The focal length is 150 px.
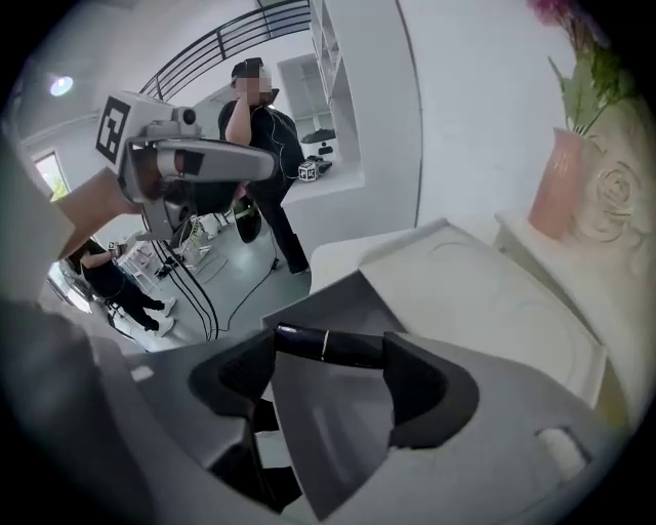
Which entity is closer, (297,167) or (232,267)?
(297,167)

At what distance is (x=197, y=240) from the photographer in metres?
2.326

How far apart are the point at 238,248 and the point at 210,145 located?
7.533 feet

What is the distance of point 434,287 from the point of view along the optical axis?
0.396 ft

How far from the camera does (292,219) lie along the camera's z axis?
2.327 feet

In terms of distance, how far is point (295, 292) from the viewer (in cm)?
126.4

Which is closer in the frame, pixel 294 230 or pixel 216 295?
pixel 294 230

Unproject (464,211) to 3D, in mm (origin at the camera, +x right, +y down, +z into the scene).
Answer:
(410, -138, 367)

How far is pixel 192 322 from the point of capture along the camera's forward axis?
1246mm

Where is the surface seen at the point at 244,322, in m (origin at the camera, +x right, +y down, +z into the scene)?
(-0.693, 0.538, 1.138)

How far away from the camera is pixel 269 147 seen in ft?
2.594

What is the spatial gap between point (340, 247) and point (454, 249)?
0.196 meters

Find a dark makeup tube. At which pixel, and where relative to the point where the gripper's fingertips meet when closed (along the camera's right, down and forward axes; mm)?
[353,351], offset (22, 2, -24)

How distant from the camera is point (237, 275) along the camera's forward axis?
1.606 meters

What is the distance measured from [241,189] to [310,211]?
536 millimetres

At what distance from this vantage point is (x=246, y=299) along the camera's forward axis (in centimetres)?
131.3

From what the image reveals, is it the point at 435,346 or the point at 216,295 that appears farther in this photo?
the point at 216,295

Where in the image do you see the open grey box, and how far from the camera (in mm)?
(333, 298), 179 mm

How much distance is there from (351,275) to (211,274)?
7.290ft
